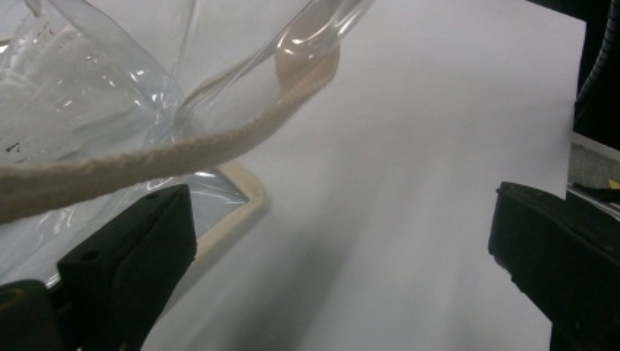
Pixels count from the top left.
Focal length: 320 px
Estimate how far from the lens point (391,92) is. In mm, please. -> 270 millimetres
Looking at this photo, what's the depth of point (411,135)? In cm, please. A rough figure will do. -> 24 centimetres
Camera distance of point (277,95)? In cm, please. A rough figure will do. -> 25 centimetres
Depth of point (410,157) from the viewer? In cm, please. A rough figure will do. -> 22 centimetres
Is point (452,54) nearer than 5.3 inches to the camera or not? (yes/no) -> No
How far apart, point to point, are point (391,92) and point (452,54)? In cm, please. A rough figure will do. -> 12 centimetres
